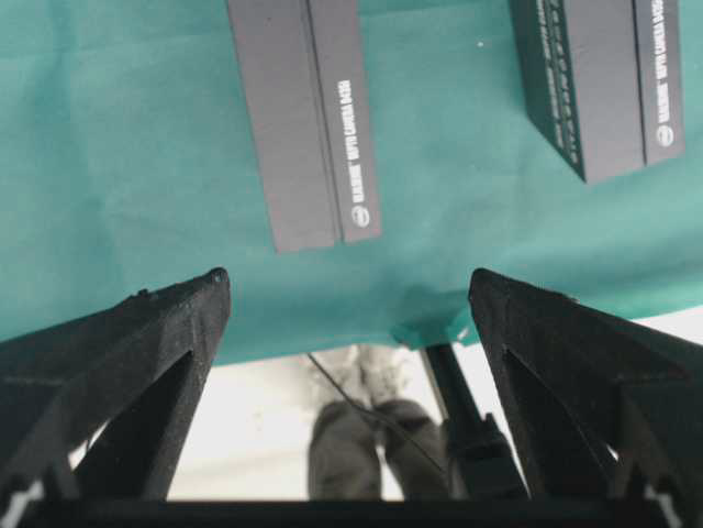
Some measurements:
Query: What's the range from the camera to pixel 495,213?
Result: The depth at pixel 495,213 is 0.47 m.
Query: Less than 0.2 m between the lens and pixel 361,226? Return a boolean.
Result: false
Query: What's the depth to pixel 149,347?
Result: Seen from the camera, pixel 149,347 lies at a depth of 0.12 m.
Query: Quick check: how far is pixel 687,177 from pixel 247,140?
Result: Straight-line distance, pixel 687,177 to pixel 247,140: 0.30 m.
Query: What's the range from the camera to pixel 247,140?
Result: The camera sees pixel 247,140 at a depth of 0.41 m.
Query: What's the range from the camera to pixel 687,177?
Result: From the lens, pixel 687,177 is about 0.48 m away.
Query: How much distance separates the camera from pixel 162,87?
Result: Measured from the camera, pixel 162,87 is 0.39 m away.
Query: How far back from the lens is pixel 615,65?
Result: As far as I can tell, pixel 615,65 is 0.33 m from the camera.
